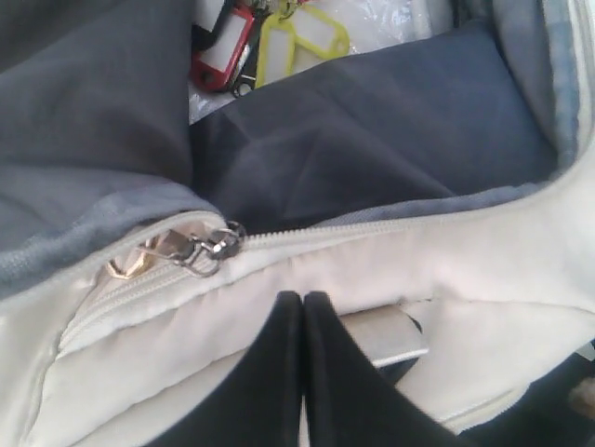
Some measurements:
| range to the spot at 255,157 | 20.1 cm. |
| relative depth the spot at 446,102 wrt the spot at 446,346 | 3.9 cm. |
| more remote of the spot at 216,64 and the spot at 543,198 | The spot at 216,64. |
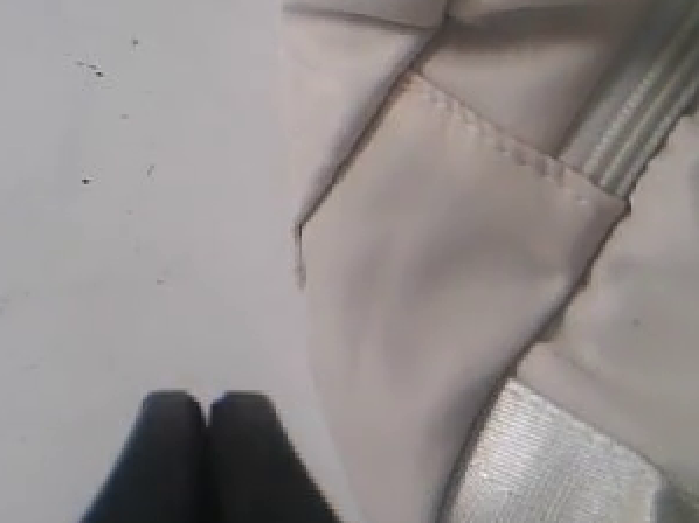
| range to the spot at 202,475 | 9.7 cm. |
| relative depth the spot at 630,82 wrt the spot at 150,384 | -3.5 cm. |
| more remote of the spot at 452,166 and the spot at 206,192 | The spot at 206,192. |
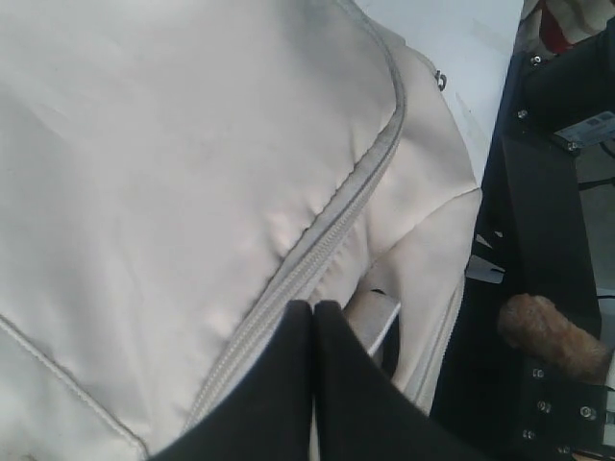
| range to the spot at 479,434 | 46.7 cm. |
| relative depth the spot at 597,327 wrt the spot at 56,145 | 34.8 cm. |
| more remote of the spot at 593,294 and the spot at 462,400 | The spot at 593,294. |
